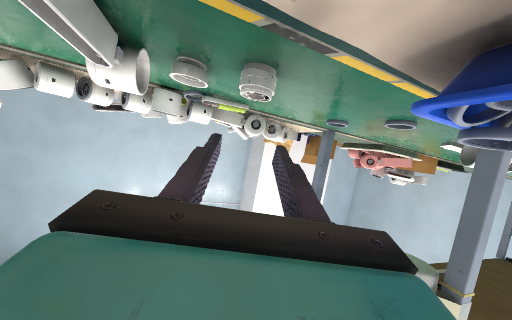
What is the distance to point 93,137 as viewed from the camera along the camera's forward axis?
2.147m

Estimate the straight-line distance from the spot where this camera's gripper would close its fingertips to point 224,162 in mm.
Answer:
2529

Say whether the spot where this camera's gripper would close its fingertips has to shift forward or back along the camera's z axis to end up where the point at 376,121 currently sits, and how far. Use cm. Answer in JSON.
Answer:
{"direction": "forward", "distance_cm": 17.1}

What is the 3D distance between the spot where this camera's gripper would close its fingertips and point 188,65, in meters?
0.131

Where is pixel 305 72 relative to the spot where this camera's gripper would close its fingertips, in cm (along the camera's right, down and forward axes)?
(6.8, -9.1, 0.9)

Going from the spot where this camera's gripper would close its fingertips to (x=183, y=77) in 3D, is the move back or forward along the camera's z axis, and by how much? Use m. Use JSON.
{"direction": "forward", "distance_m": 0.057}

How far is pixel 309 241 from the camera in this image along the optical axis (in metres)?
0.071

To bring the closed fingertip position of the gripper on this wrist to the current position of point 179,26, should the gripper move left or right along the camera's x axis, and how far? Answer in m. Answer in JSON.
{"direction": "left", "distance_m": 0.062}

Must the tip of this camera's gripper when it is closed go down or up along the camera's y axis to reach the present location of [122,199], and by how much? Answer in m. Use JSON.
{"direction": "down", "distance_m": 0.027}

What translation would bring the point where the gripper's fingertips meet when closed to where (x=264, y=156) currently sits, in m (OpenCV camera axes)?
(0.116, -0.032, 2.090)

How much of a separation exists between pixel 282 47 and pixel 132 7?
13.3 centimetres

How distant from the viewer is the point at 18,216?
2018 millimetres

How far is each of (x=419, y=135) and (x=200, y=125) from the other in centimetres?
241.9

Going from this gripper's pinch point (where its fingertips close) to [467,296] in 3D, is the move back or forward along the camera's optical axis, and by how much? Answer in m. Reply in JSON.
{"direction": "forward", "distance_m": 0.076}

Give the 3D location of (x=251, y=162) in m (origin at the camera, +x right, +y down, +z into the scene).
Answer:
(-0.065, 0.036, 2.649)

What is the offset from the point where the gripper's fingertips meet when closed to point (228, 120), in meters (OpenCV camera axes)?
(-0.067, -0.098, 0.301)

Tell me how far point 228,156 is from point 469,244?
99.86 inches

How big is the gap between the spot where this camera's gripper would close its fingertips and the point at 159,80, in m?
0.290

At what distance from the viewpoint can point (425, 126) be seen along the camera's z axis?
34.9 cm

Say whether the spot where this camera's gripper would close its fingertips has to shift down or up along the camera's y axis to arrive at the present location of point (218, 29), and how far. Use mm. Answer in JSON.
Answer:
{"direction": "up", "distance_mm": 105}
